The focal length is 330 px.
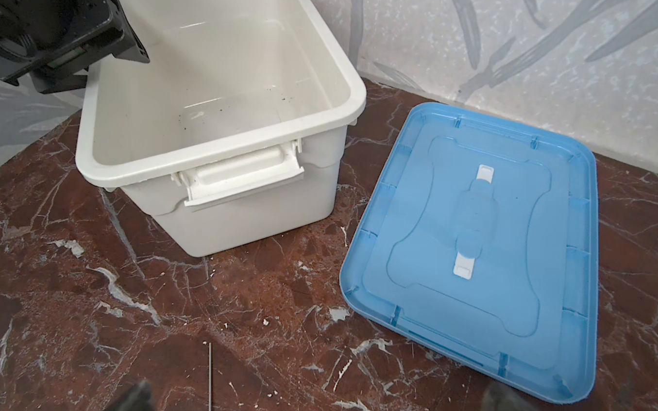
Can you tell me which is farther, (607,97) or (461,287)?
(607,97)

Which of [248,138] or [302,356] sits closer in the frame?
[248,138]

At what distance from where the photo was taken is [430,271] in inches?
14.64

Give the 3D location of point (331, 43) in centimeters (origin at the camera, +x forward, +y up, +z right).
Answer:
(31.9, 14.6, 0.2)

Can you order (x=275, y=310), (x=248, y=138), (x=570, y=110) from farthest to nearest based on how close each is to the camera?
(x=570, y=110), (x=275, y=310), (x=248, y=138)

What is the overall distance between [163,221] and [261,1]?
1.107ft

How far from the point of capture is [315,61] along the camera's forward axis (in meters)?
0.354

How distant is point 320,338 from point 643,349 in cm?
31.5

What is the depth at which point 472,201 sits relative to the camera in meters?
0.425

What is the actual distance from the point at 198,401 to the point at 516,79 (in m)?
0.571

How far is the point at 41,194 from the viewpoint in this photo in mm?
445

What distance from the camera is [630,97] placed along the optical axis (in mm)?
454

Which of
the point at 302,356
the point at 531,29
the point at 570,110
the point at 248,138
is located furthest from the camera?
the point at 570,110

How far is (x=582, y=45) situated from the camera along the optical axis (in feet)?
1.450

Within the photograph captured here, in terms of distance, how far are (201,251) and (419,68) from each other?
0.447 m

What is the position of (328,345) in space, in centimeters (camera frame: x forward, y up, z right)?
(33.3, -13.4, -0.2)

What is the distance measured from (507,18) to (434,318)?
0.390 m

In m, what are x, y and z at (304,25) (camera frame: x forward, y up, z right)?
(0.370, 0.189, -0.029)

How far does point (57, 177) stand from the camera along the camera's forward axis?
1.515ft

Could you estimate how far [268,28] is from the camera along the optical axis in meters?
0.490

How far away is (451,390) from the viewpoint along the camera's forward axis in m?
0.311

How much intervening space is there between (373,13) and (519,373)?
0.511 m

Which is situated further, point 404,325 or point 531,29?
point 531,29
